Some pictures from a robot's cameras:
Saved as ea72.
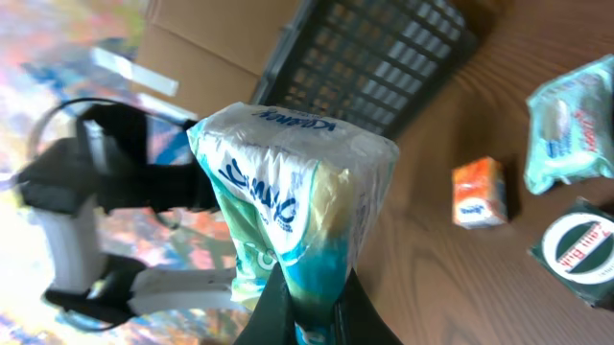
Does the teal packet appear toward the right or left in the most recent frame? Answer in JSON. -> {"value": "right"}
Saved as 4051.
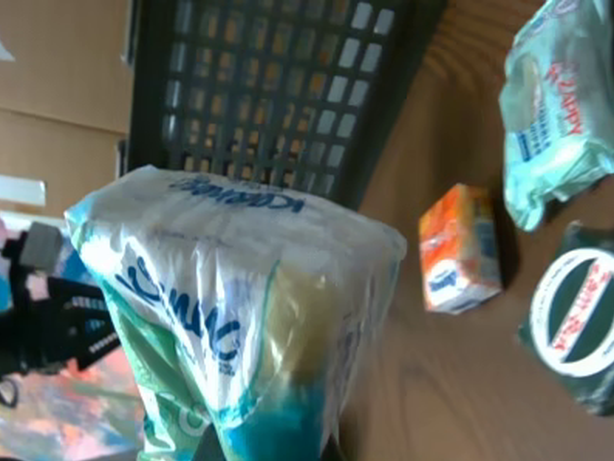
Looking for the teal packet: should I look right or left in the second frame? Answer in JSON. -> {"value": "right"}
